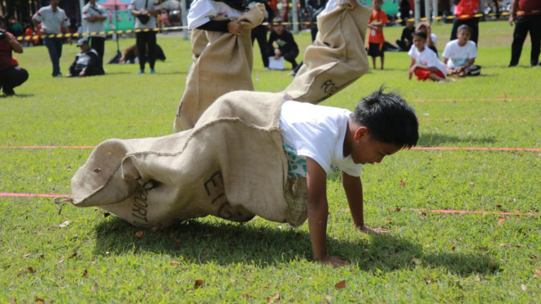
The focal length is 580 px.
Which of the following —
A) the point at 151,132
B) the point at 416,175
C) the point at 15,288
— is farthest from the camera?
the point at 151,132

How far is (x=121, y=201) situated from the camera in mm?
3684

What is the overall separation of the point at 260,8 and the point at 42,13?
13021 mm

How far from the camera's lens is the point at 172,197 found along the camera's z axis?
3418mm

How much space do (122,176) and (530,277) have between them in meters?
2.36

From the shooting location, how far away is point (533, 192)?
14.1 feet

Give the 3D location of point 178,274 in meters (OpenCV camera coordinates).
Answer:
(-0.50, 0.66, 3.10)

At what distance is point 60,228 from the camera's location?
388 centimetres

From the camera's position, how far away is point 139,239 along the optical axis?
3.67m

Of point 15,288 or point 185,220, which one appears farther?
point 185,220

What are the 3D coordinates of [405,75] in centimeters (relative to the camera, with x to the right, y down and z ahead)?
(308, -175, 1311)

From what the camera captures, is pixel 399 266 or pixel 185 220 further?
pixel 185 220

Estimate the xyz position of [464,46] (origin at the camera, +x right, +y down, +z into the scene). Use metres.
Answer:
(4.18, -2.28, 12.42)

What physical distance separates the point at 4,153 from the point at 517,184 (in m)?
5.16

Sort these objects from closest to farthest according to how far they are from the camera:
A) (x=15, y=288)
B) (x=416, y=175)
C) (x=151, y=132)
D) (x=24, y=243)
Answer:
1. (x=15, y=288)
2. (x=24, y=243)
3. (x=416, y=175)
4. (x=151, y=132)

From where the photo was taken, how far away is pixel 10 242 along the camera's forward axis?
3.64 metres

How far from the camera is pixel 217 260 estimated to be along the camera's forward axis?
3.28 meters

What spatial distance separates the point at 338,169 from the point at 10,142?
4983 millimetres

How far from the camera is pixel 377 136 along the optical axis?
119 inches

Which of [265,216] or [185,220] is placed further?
[185,220]

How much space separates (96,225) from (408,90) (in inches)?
299

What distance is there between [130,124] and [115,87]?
566 cm

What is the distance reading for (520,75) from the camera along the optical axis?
38.3ft
